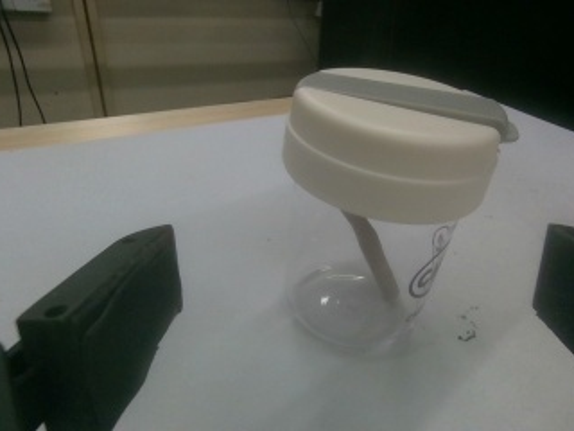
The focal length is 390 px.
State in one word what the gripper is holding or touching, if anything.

Nothing

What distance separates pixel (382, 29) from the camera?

1.273m.

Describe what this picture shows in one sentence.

A clear cup with a cream lid and a grey strap across its top stands on a white surface between two dark gripper fingers.

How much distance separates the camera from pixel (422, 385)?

0.175m.

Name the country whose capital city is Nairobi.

Kenya

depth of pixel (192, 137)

0.372m.

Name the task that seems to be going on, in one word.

Grasping

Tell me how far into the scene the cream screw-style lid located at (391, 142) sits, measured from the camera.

0.117m.

